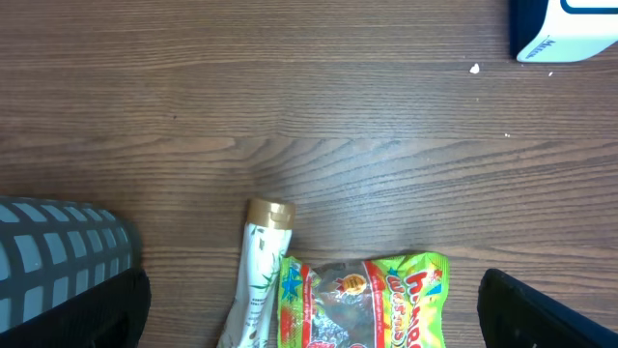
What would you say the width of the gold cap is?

27 mm.

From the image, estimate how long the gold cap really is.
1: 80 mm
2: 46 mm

2

